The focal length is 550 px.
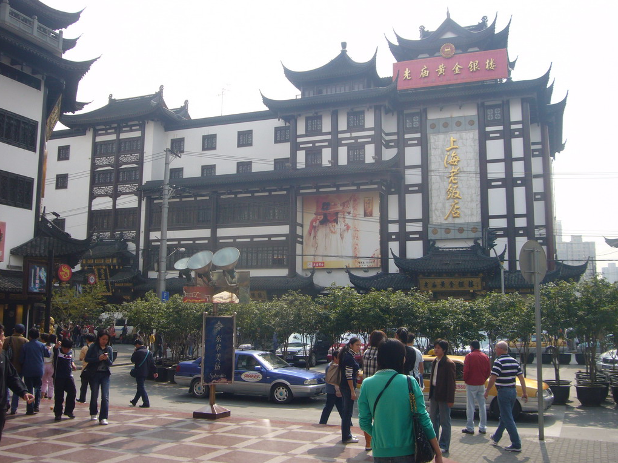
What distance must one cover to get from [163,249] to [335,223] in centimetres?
1392

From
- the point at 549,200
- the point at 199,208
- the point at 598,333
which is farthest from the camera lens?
the point at 199,208

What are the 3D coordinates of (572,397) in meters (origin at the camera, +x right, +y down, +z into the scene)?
(7.64, 4.81, 15.93)

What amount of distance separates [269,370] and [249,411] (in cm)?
167

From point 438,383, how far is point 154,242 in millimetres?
35110

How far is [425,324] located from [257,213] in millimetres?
22497

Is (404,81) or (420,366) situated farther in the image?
(404,81)

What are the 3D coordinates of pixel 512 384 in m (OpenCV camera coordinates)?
(3.34, 2.52, 9.04)

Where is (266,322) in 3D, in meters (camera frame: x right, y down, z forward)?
(-1.52, 3.26, 19.59)

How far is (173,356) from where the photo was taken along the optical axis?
849 inches

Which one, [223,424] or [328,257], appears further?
[328,257]

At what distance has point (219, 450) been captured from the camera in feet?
27.0

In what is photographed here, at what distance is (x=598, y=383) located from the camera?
572 inches

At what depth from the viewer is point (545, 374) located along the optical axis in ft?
70.8

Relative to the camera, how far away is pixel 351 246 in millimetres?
35972

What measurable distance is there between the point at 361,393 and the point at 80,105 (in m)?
26.8

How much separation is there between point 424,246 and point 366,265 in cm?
386

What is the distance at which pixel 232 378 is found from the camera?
446 inches

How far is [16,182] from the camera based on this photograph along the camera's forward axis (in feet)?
71.1

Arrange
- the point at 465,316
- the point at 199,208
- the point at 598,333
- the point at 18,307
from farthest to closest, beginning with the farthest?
1. the point at 199,208
2. the point at 18,307
3. the point at 465,316
4. the point at 598,333

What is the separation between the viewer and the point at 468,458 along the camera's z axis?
843 cm

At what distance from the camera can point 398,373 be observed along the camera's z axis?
4501 millimetres
